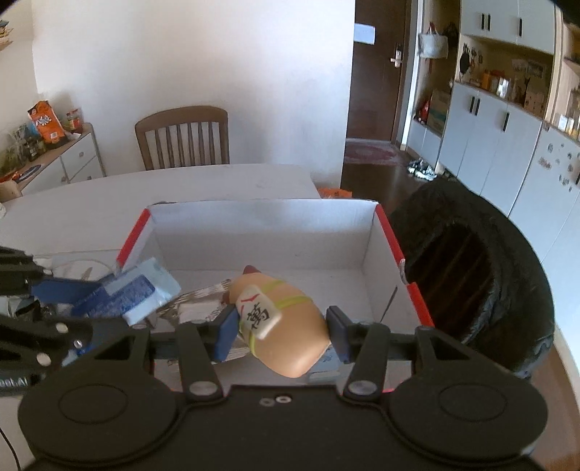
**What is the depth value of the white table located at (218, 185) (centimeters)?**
Roughly 54.5 centimeters

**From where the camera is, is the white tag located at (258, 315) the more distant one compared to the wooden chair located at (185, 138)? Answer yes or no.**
No

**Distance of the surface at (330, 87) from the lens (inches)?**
Roughly 41.6 inches

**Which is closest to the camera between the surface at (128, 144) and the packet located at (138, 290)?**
The packet located at (138, 290)

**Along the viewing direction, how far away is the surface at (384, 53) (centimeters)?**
Roughly 212.3 centimeters

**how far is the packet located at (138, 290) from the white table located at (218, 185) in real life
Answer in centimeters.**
Roughly 42.4 centimeters

